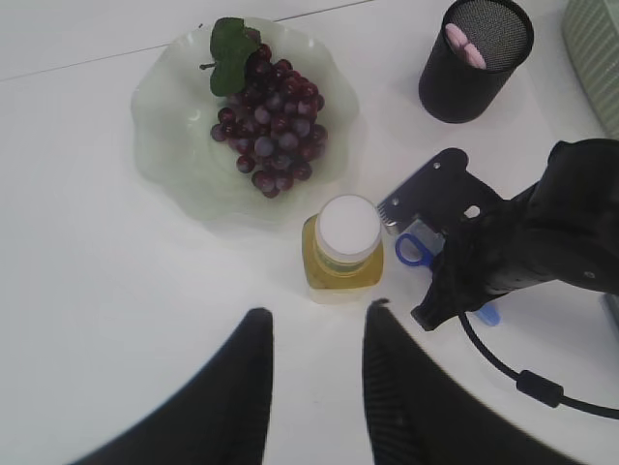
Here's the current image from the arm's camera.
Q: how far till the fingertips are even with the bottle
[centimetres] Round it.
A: 15 centimetres
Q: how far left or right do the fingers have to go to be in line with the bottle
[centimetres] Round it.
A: right by 2 centimetres
